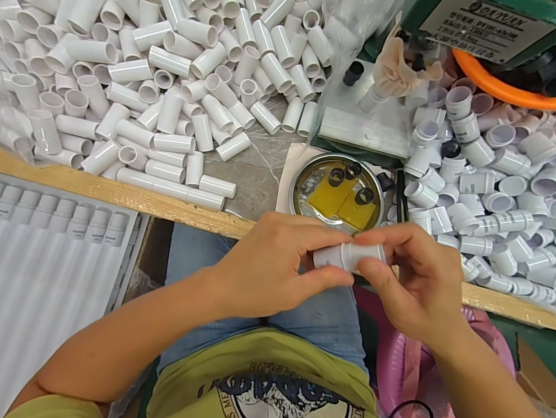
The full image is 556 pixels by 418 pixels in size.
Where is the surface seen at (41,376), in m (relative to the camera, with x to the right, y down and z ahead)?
(-0.223, 0.158, 0.229)

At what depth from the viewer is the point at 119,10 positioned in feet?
0.940

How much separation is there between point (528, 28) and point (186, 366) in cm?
51.8

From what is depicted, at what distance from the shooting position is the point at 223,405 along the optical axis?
22.9cm

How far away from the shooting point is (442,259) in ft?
0.599

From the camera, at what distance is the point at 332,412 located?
0.798 feet

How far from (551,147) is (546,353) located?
6.073 ft

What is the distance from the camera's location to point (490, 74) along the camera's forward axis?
0.872 ft

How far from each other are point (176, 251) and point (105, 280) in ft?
0.406

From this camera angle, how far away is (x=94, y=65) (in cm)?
28.8

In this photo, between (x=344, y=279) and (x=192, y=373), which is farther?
(x=192, y=373)

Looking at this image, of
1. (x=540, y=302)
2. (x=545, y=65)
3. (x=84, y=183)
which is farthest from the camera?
(x=540, y=302)

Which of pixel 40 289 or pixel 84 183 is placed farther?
pixel 40 289

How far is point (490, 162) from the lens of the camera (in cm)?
31.5

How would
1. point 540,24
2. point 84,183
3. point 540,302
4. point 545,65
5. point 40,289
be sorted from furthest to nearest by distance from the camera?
1. point 40,289
2. point 540,302
3. point 84,183
4. point 545,65
5. point 540,24

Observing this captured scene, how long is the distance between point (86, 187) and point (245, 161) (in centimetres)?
20.1

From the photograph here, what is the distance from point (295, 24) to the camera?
1.076ft

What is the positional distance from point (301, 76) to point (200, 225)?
0.793 feet

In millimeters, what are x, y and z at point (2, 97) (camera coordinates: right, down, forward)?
(-316, -128, 280)

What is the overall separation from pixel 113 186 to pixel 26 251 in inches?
10.47

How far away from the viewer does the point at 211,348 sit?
1.306ft

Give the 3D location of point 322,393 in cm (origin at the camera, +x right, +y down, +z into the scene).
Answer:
(4.8, 19.8, 26.3)

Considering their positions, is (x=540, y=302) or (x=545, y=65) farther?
(x=540, y=302)
